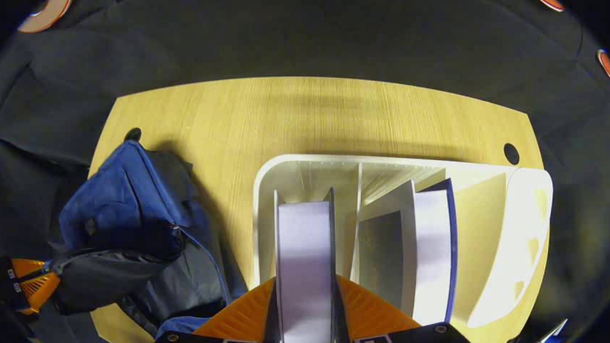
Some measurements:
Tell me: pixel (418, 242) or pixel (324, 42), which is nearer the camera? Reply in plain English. Pixel (418, 242) is the nearer one.
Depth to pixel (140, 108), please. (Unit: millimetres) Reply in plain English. Roughly 434 millimetres.
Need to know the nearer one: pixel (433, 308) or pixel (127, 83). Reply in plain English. Pixel (433, 308), by the look of it.
